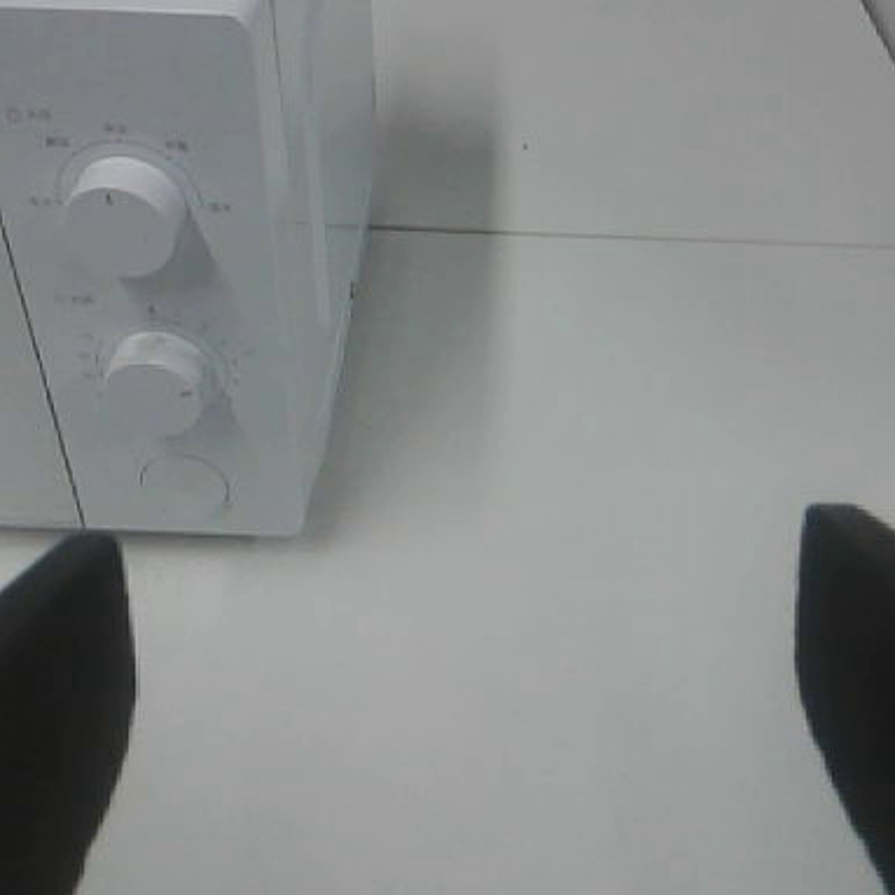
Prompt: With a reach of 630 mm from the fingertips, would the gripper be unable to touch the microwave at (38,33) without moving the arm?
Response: no

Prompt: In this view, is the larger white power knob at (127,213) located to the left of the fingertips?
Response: yes

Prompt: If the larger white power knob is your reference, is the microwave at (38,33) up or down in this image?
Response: up

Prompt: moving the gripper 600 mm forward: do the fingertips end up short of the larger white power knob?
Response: no

